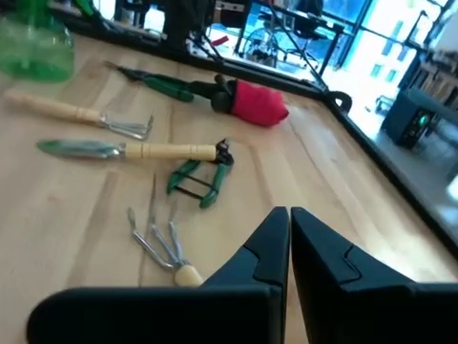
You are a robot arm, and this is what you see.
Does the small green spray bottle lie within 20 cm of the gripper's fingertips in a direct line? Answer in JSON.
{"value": false}
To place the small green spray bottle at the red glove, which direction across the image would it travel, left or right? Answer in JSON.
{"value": "right"}
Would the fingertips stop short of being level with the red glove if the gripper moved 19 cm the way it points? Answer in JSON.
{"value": true}
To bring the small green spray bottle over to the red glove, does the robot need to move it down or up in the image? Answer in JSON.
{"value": "down"}
